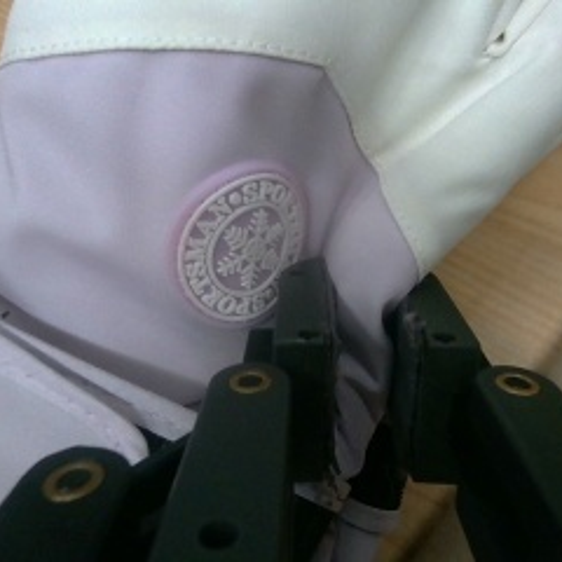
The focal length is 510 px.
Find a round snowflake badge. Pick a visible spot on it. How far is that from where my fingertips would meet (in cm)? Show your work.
Where the fingertips would meet: pixel (343, 310), depth ≈ 11.2 cm
Round snowflake badge: pixel (240, 249), depth ≈ 8.5 cm
Forward = object depth - fingertip depth = 8.5 - 11.2 = -2.7 cm
Right of the fingertips ≈ -1.9 cm
Down from the fingertips ≈ -1.2 cm
Straight-line distance = √(forward² + right² + down²) = √((-2.7)² + (-1.9)² + (-1.2)²) = 3.5 cm
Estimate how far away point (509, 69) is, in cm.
8.2
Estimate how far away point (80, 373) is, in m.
0.082
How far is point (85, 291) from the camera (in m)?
0.084
